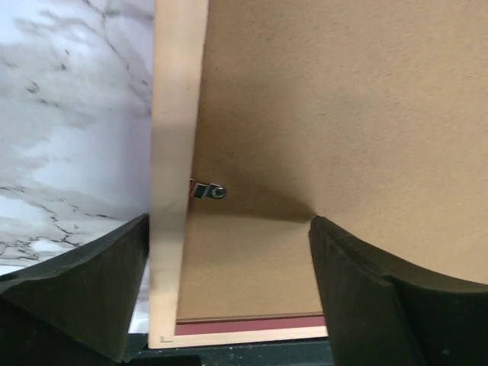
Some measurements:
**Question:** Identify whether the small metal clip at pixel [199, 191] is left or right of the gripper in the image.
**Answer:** Left.

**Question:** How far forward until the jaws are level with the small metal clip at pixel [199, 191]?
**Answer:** ~0.007 m.

